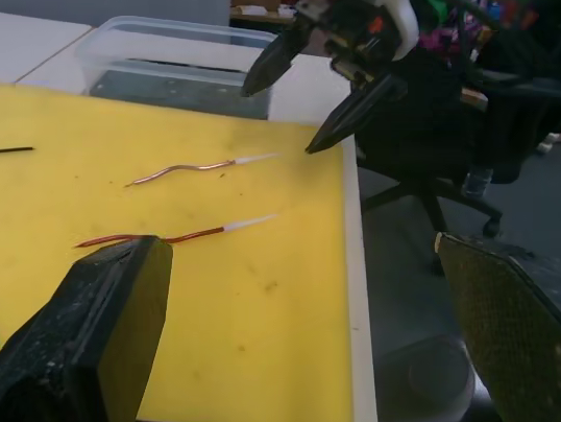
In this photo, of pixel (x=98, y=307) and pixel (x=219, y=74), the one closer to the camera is pixel (x=98, y=307).
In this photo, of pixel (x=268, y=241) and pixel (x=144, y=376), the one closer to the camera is pixel (x=144, y=376).
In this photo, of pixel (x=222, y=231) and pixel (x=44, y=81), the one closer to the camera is pixel (x=222, y=231).
